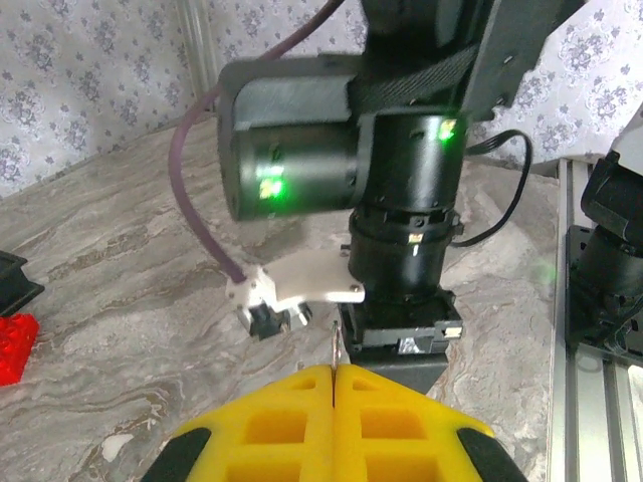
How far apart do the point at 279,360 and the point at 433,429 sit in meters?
0.301

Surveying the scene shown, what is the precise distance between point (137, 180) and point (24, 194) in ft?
0.516

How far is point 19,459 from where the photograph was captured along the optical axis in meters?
0.284

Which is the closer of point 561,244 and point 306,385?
point 306,385

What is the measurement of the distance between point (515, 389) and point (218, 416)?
0.325 m

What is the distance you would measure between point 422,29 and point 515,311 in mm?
320

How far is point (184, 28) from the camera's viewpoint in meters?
0.795

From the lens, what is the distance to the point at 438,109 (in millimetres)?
170

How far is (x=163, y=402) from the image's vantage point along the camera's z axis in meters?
0.318

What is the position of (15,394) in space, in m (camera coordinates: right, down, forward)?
(-0.259, 0.127, 0.324)

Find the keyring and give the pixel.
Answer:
(336, 345)

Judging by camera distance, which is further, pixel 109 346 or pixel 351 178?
pixel 109 346

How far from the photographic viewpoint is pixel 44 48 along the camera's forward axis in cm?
58.4

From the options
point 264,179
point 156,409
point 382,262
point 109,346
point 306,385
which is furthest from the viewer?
point 109,346

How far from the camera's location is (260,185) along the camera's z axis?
162mm

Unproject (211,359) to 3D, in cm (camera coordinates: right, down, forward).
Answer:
(-10.2, 10.6, 35.0)

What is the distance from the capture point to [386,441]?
0.202 feet

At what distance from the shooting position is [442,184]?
0.632ft
